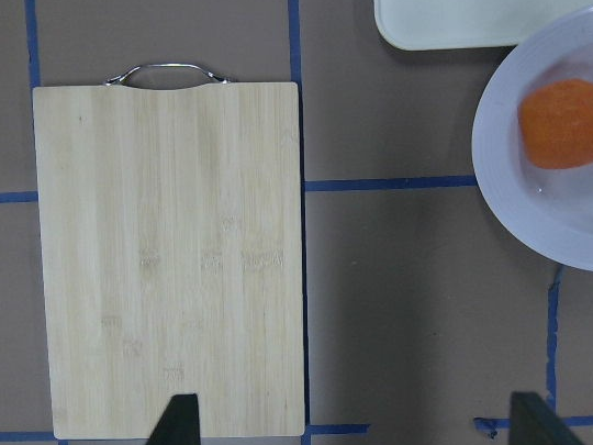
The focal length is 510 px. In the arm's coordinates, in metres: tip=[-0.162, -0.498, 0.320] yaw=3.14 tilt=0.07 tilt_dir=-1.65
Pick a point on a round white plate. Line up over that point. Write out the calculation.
Round white plate: pixel (589, 217)
Spot straight below the gripper: (325, 269)
Offset right in the picture: about 0.246 m
Offset up in the picture: about 0.043 m
Picture right, in the arm's axes = (cos(yaw), sin(yaw)) = (cos(3.14), sin(3.14)) = (-1.000, 0.002)
Picture up, in the arm's axes = (-sin(yaw), cos(yaw)) = (-0.002, -1.000)
Move = offset right * picture right + offset up * picture up = 0.246 * (-1.000, 0.002) + 0.043 * (-0.002, -1.000) = (-0.246, -0.043) m
Target = tip + move = (-0.162, -0.498) + (-0.246, -0.043) = (-0.408, -0.541) m
Distance to move = sqrt((-0.246)^2 + (-0.043)^2) = 0.250 m
Lined up to begin with (within 0.02 m)? 0.250 >= 0.02, so no
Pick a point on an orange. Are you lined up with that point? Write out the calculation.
Orange: pixel (567, 117)
Spot straight below the gripper: (325, 269)
Offset right in the picture: about 0.205 m
Offset up in the picture: about 0.130 m
Picture right, in the arm's axes = (cos(yaw), sin(yaw)) = (cos(3.14), sin(3.14)) = (-1.000, 0.002)
Picture up, in the arm's axes = (-sin(yaw), cos(yaw)) = (-0.002, -1.000)
Move = offset right * picture right + offset up * picture up = 0.205 * (-1.000, 0.002) + 0.130 * (-0.002, -1.000) = (-0.205, -0.130) m
Target = tip + move = (-0.162, -0.498) + (-0.205, -0.130) = (-0.367, -0.628) m
Distance to move = sqrt((-0.205)^2 + (-0.130)^2) = 0.243 m
Lined up (within 0.02 m)? 0.243 >= 0.02, so no
